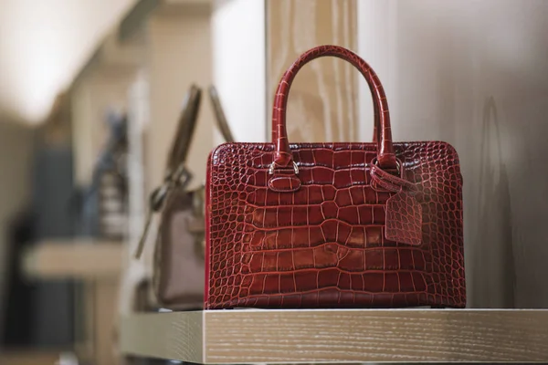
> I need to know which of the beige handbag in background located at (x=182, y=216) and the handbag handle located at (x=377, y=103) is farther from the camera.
The beige handbag in background
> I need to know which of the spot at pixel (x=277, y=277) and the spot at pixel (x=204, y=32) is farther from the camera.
The spot at pixel (x=204, y=32)
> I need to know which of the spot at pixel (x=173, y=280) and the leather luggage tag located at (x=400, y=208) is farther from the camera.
The spot at pixel (x=173, y=280)
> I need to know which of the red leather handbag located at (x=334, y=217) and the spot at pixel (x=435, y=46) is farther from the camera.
The spot at pixel (x=435, y=46)
